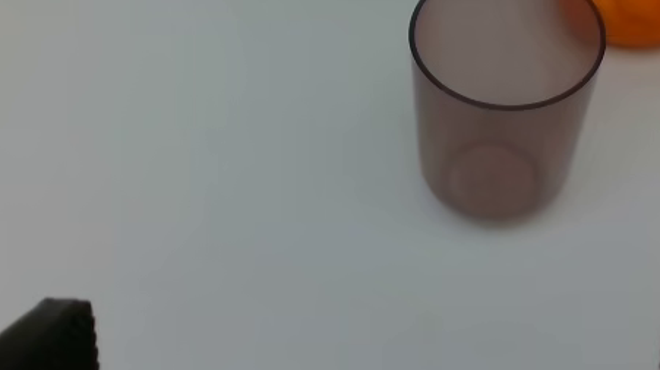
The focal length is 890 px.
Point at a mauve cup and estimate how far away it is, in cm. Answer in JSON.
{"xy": [505, 35], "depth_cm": 37.6}
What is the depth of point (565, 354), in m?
0.361
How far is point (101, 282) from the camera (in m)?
0.391
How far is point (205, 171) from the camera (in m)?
0.420
